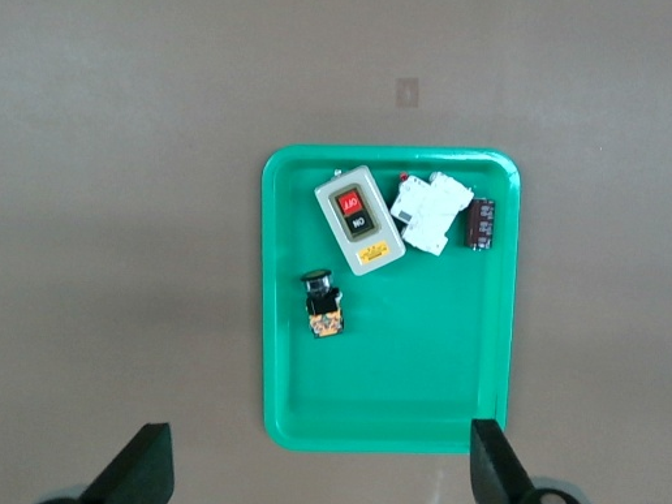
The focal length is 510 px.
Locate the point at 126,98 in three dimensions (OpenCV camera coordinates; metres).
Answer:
(-0.219, -0.161, 0.531)

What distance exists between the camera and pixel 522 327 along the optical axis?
0.556m

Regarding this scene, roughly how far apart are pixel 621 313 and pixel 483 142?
0.811 feet

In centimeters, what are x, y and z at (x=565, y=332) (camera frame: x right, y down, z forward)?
(25.8, 9.0, 55.5)

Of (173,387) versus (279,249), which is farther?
(173,387)

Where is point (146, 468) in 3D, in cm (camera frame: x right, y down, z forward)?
(-5.0, 5.7, 13.5)

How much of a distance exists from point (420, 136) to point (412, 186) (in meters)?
0.063

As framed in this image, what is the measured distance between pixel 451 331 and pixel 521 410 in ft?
0.418

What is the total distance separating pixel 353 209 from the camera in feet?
1.603

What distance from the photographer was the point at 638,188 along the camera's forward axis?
526mm

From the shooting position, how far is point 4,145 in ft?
1.788

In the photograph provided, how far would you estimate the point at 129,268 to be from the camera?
563 mm

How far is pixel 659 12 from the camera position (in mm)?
495

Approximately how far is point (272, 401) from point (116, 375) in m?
0.186

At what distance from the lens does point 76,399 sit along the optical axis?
591 millimetres

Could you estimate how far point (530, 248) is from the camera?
21.30 inches

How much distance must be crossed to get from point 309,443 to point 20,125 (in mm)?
461

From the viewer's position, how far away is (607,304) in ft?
1.799

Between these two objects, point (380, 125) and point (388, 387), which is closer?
point (380, 125)

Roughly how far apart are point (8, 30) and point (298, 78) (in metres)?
0.303

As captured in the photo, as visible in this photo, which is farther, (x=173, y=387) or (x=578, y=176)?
(x=173, y=387)
